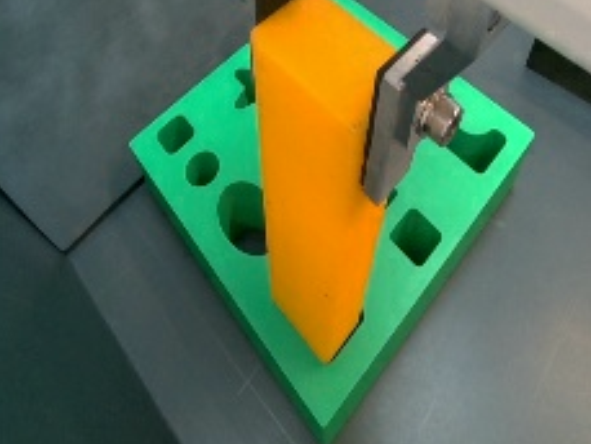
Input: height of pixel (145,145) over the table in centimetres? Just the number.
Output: 5.0
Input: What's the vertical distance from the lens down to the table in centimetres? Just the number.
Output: 29.0
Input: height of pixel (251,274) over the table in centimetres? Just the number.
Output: 5.0
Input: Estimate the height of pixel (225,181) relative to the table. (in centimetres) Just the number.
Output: 5.0
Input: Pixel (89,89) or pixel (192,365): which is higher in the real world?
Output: pixel (89,89)
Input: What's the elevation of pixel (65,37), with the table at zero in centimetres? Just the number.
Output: 8.7
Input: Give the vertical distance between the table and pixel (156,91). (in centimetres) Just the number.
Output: 3.5
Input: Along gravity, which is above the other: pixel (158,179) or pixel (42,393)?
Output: pixel (42,393)
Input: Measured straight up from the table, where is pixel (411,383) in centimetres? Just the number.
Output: 0.0
